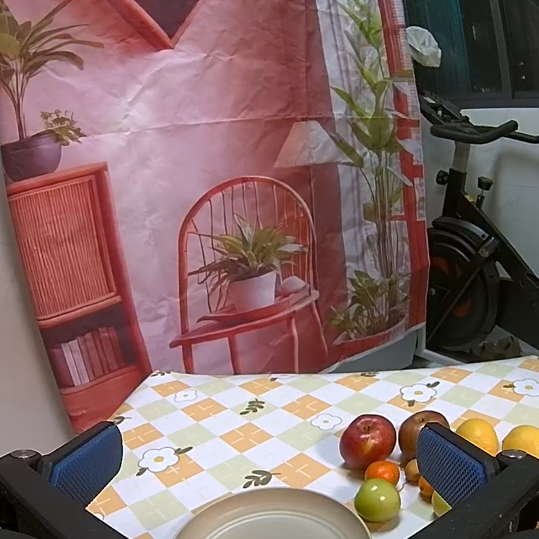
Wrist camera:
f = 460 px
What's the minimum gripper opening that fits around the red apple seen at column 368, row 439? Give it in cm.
6.9 centimetres.
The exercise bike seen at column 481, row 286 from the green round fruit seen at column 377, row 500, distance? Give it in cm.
127.1 centimetres.
